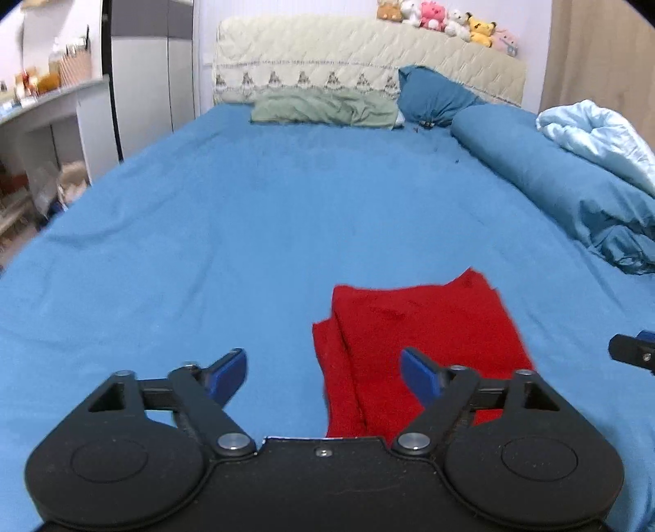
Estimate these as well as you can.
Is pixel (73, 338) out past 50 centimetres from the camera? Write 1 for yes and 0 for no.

0

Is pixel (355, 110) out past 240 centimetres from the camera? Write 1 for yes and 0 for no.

0

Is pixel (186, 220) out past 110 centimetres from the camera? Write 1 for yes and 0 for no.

0

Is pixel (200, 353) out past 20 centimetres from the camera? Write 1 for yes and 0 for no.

1

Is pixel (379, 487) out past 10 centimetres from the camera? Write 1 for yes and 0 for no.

0

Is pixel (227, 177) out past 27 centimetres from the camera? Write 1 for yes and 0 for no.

1

